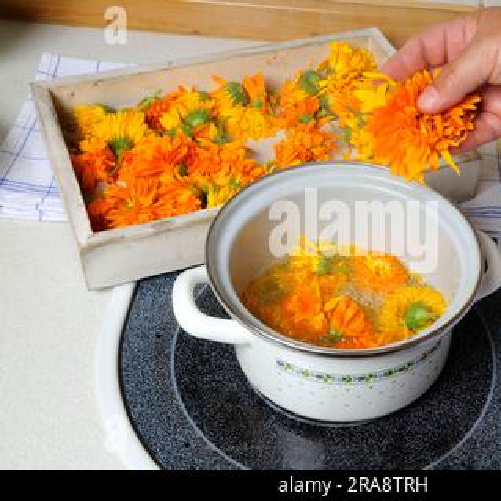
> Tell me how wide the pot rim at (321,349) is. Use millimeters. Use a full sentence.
The width across the pot rim at (321,349) works out to 182 mm.
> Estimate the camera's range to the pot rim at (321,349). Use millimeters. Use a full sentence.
From the lens, the pot rim at (321,349) is about 870 mm away.
